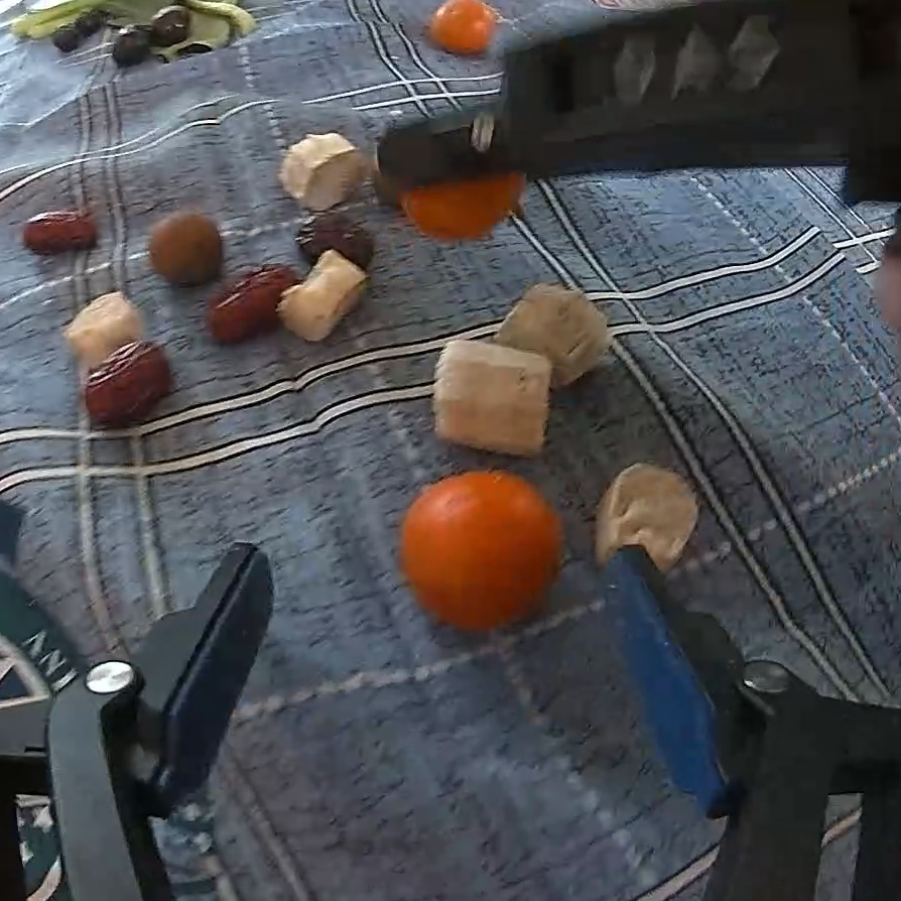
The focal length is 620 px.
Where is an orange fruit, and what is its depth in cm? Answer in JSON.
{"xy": [482, 538], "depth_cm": 11.9}
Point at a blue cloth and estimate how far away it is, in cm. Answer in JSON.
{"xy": [454, 825], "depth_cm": 10.5}
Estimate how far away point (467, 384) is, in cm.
14.5
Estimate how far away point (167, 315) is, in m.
0.18
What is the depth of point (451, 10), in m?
0.28
